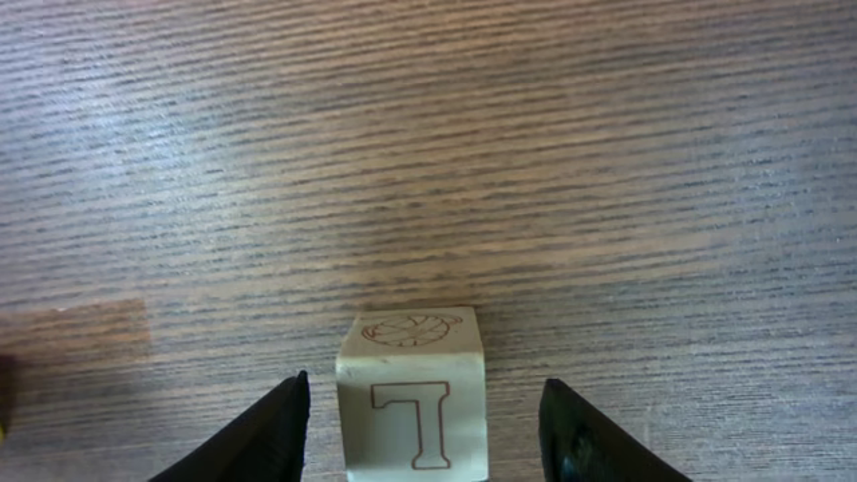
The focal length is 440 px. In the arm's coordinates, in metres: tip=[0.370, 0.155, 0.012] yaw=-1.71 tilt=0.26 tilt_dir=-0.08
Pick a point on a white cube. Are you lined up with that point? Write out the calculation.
White cube: at (411, 359)
Where the gripper would land: (423, 399)
Gap right in the picture: about -0.002 m
Gap up in the picture: about 0.013 m
Picture right, in the arm's axes = (cos(yaw), sin(yaw)) = (cos(-1.71), sin(-1.71)) = (-0.139, -0.990)
Picture up, in the arm's axes = (-sin(yaw), cos(yaw)) = (0.990, -0.139)
Move = gap right * picture right + gap up * picture up = -0.002 * (-0.139, -0.990) + 0.013 * (0.990, -0.139) = (0.013, 0.000) m
New position = tip + move = (0.370, 0.155) + (0.013, 0.000) = (0.383, 0.155) m
Distance to move = sqrt(0.013^2 + 0.000^2) = 0.013 m
Lined up (within 0.02 m)? 0.013 < 0.02, so yes
